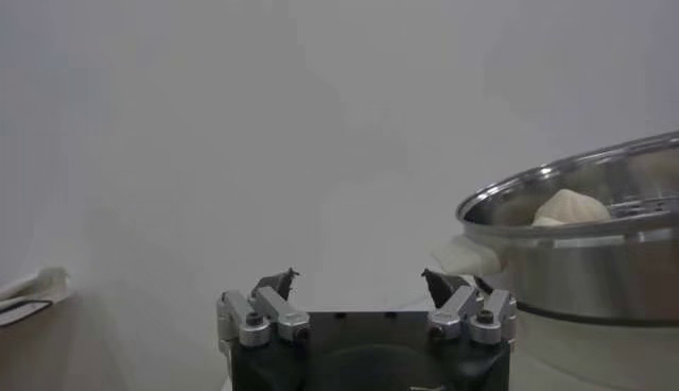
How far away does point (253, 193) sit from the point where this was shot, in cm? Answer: Approx. 63.4cm.
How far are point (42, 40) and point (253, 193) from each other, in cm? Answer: Approx. 42.2cm.
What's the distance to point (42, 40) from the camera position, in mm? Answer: Approx. 571mm.
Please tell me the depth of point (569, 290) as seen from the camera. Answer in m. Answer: Approx. 0.254m.
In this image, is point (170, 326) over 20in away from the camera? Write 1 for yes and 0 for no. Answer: 1
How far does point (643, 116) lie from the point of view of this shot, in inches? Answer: Approx. 26.7in.
